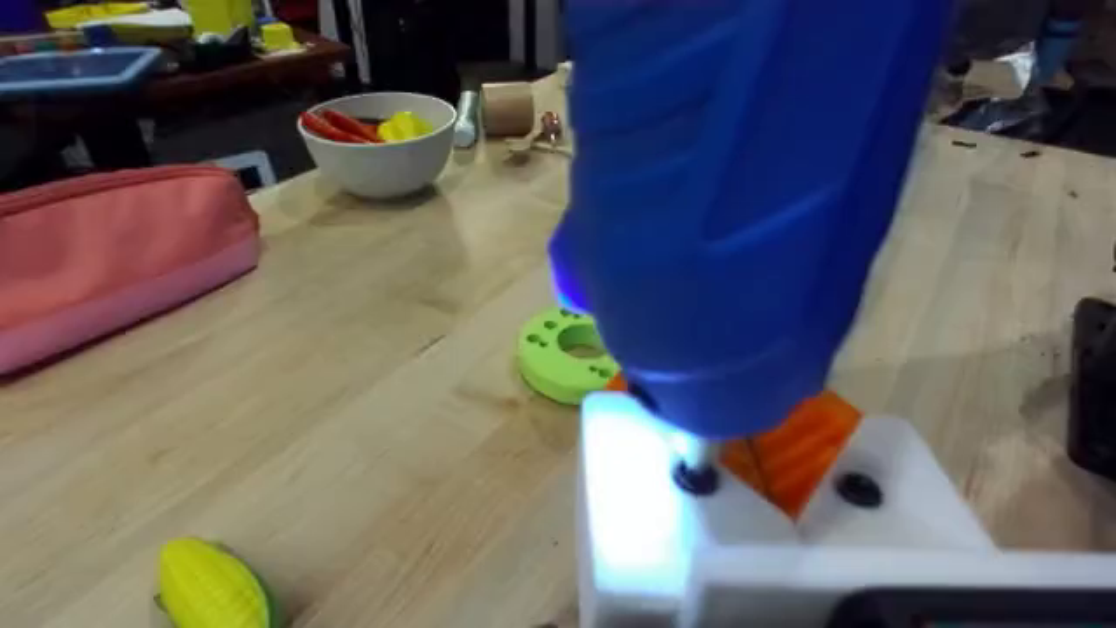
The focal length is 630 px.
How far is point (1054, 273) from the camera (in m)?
0.543
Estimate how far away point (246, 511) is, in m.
0.341
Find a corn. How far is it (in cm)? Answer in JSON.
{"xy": [213, 585], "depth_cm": 27.5}
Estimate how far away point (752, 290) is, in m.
0.100
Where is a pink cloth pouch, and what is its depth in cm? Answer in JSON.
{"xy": [105, 262], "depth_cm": 45.2}
